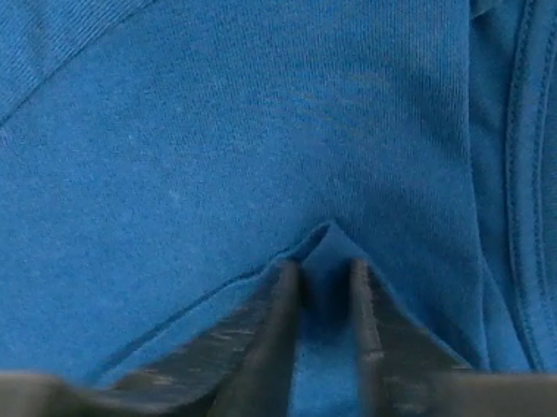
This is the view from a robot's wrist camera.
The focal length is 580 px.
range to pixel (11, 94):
0.129 meters
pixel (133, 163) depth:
0.138 meters
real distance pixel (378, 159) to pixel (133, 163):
0.057 meters
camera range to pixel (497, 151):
0.138 meters
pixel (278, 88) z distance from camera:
0.128 meters
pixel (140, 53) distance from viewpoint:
0.124 meters
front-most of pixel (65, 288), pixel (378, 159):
pixel (378, 159)
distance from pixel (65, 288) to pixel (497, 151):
0.115 meters
